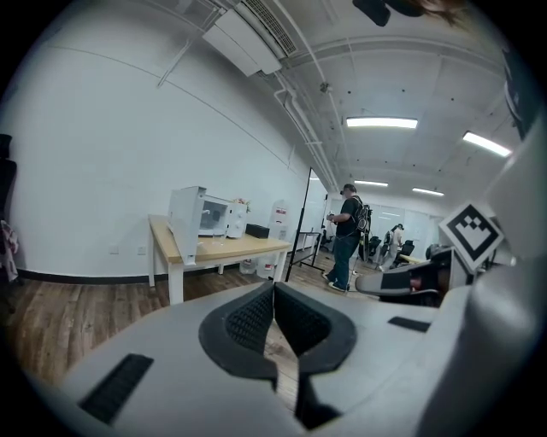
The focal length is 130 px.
1. Estimate the camera's range to the spot at pixel (265, 124). Use m. Reply in plain English.
Somewhere near 2.05 metres.
2. Find the microwave. Give the pixel, then the depth in m. It may not be in the frame, in which case answer "None".
(204, 218), 0.85 metres
